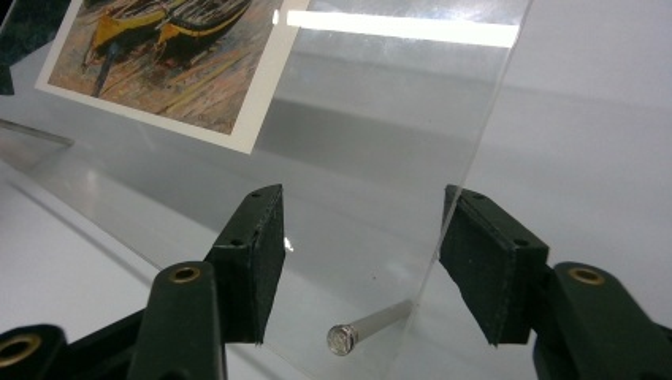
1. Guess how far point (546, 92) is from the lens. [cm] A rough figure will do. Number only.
21
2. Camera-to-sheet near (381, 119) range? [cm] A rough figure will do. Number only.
23
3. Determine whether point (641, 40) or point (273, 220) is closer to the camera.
point (273, 220)
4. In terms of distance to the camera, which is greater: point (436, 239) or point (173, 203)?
point (173, 203)
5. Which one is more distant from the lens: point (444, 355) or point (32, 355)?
point (444, 355)
